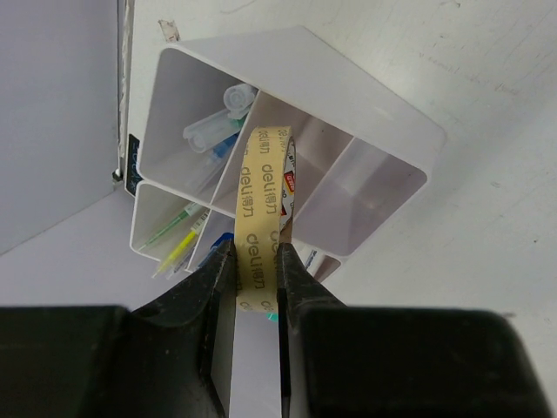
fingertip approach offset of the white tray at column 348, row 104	9 centimetres
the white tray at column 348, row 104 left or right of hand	right
